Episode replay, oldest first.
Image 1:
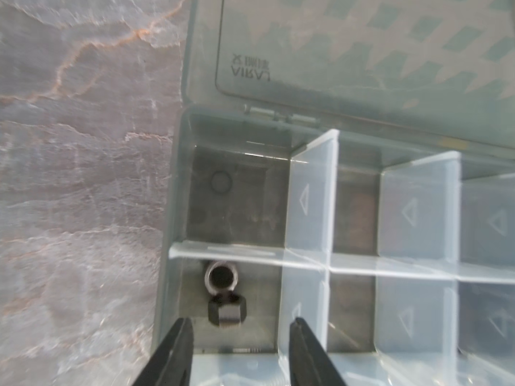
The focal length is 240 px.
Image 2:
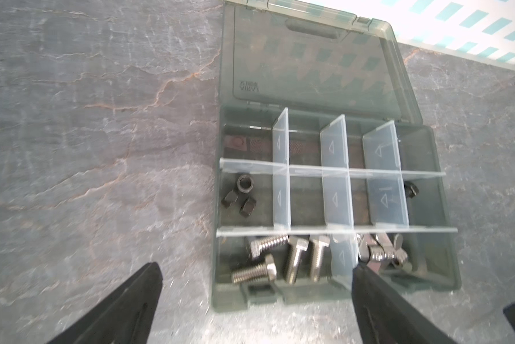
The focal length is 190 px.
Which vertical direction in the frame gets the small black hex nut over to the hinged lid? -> Up.
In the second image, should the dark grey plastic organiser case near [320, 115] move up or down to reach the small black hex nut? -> Down.
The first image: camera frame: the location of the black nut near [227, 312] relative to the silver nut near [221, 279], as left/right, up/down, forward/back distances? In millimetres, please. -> 4 millimetres to the right / 13 millimetres down / 14 millimetres back.
